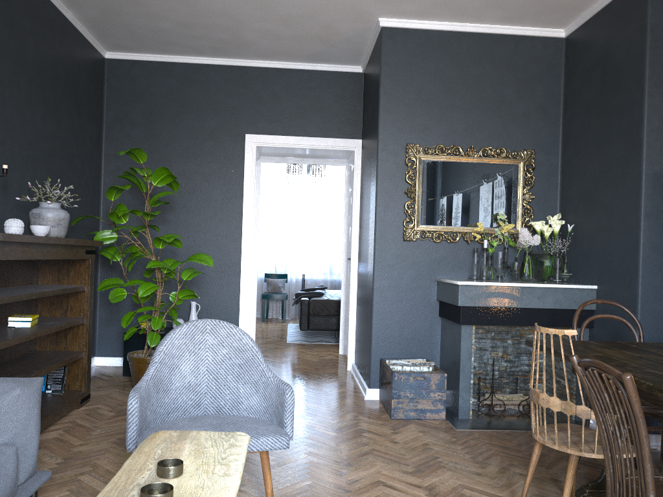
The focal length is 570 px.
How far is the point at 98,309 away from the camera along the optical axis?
551 cm

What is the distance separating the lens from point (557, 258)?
4.22 metres

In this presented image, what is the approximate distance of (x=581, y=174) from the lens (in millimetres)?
4305

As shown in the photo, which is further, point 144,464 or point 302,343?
point 302,343

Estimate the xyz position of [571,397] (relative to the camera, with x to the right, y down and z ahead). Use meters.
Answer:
(1.72, 1.00, 4.13)

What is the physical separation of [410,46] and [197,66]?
2184 mm

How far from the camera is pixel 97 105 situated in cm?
534

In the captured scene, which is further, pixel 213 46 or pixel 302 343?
pixel 302 343

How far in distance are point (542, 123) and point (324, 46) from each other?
2.01 m

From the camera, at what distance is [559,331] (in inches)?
90.8

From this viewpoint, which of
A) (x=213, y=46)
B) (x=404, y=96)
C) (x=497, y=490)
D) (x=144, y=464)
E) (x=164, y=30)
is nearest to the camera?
(x=144, y=464)

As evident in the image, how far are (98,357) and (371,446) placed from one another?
3.25m

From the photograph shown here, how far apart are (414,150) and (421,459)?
7.85ft

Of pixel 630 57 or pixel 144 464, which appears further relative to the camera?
pixel 630 57

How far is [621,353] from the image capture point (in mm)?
2550

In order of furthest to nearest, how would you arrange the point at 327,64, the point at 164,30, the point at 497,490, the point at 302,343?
the point at 302,343 > the point at 327,64 > the point at 164,30 > the point at 497,490

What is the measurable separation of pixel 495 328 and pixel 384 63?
2.29 m

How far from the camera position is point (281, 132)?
222 inches

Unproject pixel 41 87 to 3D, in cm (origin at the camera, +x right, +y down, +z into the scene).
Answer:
(-211, -123, 416)

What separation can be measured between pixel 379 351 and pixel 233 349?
221cm

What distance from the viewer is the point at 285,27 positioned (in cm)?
475

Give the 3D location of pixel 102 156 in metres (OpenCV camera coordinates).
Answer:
(-2.20, -0.97, 5.51)

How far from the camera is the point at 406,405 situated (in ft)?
13.0
